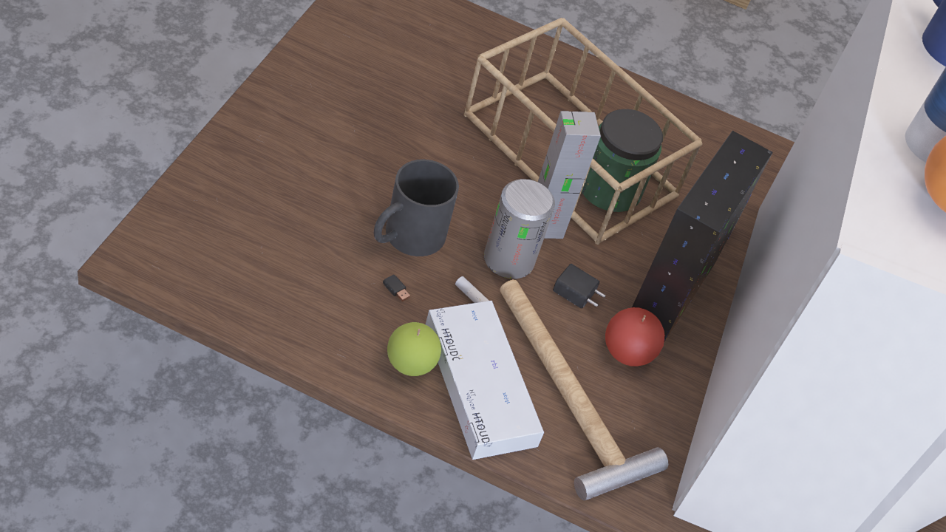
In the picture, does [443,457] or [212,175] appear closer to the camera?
[443,457]

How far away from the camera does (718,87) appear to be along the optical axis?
2883 mm

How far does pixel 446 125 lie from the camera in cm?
177.7

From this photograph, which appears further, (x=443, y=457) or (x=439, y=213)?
(x=439, y=213)

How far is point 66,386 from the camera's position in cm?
211.8

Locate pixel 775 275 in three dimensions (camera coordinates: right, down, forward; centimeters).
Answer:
(32.4, 1.0, 138.5)

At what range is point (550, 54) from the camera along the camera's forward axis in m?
1.84

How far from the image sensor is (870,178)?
1.16 m

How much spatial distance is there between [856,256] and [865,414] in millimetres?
204

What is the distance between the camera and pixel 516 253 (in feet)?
5.19

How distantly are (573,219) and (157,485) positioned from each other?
82.2cm

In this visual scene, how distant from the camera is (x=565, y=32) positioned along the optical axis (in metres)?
2.90

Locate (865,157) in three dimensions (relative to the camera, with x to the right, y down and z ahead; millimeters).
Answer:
(358, -99, 1177)

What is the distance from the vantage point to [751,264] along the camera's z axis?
162.7 centimetres

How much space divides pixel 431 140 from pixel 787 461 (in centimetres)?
68.6

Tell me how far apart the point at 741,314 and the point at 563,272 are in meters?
0.23

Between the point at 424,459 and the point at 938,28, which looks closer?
the point at 938,28
